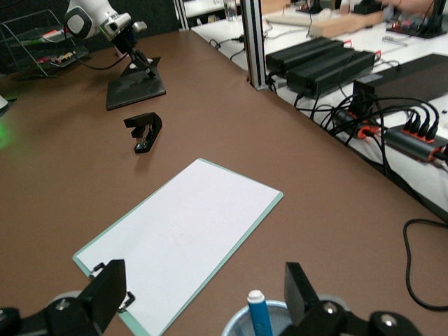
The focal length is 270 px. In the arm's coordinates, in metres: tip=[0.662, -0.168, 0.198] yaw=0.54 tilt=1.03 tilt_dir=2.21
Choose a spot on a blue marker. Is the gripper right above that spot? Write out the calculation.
Blue marker: pixel (255, 299)
Spot straight below the gripper: below the image
Error right in the image ≈ 0.022 m
Error up in the image ≈ 0.021 m
Image right, in the arm's axes = (cos(yaw), sin(yaw)) = (cos(0.54), sin(0.54)) = (0.858, 0.514)
Image up, in the arm's axes = (-sin(yaw), cos(yaw)) = (-0.514, 0.858)
Move = error right · image right + error up · image up = 0.022 · (0.858, 0.514) + 0.021 · (-0.514, 0.858) = (0.008, 0.029) m
Target = tip + move = (0.662, -0.168) + (0.008, 0.029) = (0.670, -0.139) m
Length of the move = √(0.008² + 0.029²) = 0.030 m
Lined up (within 0.02 m)? 0.030 ≥ 0.02, so no
